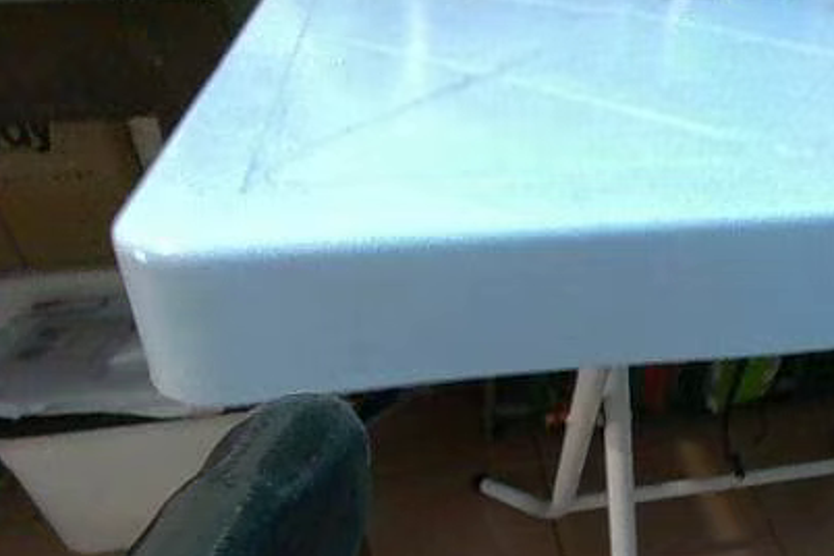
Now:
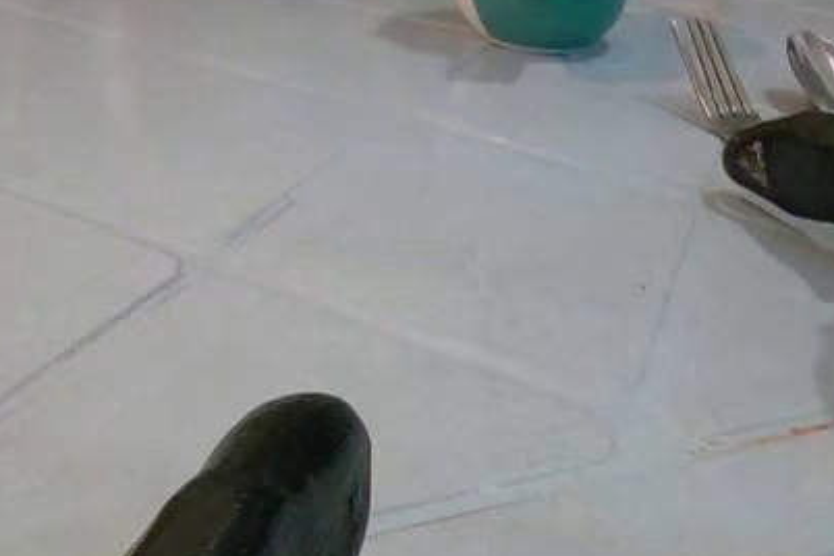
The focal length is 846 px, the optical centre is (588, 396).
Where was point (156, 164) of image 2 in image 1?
[454, 38]
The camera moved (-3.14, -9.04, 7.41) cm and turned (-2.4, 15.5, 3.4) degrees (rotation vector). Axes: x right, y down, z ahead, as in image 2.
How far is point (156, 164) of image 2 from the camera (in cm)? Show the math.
Same point in image 1: (454, 38)
Lens distortion: small
With the camera's turn undone = (454, 38) rotated by (2.4, -15.5, -3.4) degrees = (171, -23)
Shift in y = -23 - 164 = -187 px
Pixels from centre = -23 - 396 = -419 px
Depth = (focal length × move down - pixels from centre × move ahead) / shift = (846 × (-9.04) - (-419) × 7.41) / (-187) = (-7647.84 - (-3104.79)) / (-187) = -4543.05 / (-187) = 24.3 cm
